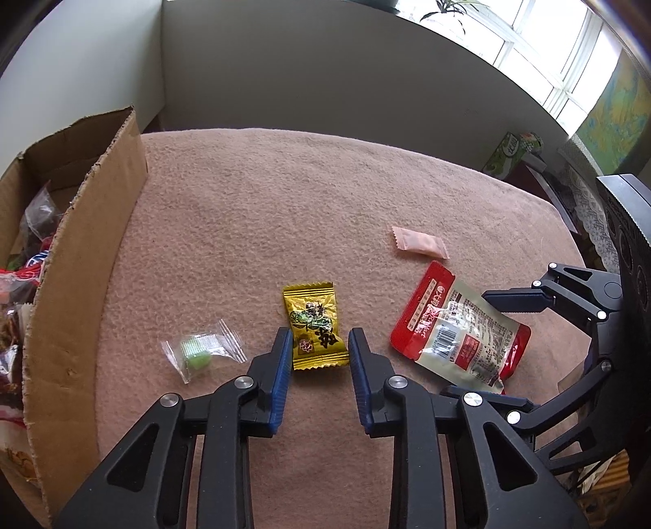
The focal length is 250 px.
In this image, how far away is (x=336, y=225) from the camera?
0.17 metres

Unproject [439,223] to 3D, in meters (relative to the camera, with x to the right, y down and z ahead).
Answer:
(0.104, -0.041, 0.200)

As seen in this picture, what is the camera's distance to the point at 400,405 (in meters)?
0.07

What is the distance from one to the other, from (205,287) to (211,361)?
42 millimetres

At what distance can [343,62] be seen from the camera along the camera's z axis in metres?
0.46

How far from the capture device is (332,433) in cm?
10.2

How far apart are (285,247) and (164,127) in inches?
27.14

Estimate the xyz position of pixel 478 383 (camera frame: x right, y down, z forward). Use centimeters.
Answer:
(9.8, 7.0, 12.2)

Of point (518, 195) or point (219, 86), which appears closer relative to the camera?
point (518, 195)

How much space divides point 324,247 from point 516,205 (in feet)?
1.03

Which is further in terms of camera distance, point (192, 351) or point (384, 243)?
point (384, 243)

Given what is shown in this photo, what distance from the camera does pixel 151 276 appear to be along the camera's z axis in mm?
124

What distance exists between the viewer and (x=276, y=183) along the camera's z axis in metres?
0.18

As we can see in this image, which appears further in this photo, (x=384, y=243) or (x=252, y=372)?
(x=384, y=243)

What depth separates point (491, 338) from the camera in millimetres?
137

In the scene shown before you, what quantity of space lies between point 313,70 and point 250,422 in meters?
0.68

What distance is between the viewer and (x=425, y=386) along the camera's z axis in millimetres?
124

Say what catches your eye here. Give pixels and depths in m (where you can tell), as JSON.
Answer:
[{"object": "clear-wrapped green candy", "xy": [199, 353]}, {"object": "tabletop", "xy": [244, 195], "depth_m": 0.167}, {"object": "cardboard box", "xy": [81, 252]}, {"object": "yellow candy", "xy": [315, 332], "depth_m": 0.122}]
